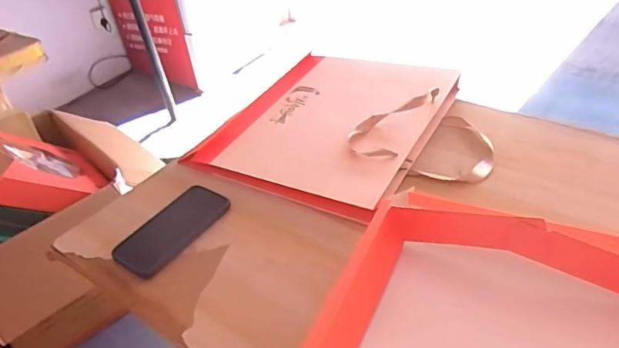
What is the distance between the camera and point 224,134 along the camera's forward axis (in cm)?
81.1

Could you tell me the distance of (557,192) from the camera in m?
0.66

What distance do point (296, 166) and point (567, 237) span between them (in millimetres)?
366

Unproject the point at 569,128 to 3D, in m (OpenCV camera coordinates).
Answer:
(0.396, -0.069, 0.751)

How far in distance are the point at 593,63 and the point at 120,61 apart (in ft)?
7.46

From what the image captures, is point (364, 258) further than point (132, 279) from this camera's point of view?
No

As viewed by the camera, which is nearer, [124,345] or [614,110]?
[124,345]

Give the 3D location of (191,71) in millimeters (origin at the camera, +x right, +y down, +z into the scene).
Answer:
(-538, -468, 2240)

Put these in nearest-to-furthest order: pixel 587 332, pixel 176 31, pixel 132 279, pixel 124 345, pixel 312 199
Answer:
1. pixel 587 332
2. pixel 132 279
3. pixel 312 199
4. pixel 124 345
5. pixel 176 31

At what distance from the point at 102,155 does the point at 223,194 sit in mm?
797

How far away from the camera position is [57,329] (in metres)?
1.35

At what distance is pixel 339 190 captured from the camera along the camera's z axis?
68.6cm

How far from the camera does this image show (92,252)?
0.65 m

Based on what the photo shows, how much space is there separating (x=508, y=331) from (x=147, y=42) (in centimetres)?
163.1

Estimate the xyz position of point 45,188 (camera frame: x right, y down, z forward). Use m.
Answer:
(-0.658, 0.035, 1.224)

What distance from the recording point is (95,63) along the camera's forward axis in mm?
2238

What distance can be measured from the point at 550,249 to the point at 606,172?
22.7 cm

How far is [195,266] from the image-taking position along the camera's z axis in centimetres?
62.5

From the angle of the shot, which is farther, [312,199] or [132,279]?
[312,199]

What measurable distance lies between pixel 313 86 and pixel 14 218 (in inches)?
32.89

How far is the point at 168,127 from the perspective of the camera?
7.008ft

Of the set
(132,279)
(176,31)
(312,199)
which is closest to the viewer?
(132,279)

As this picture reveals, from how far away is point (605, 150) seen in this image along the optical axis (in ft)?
2.29
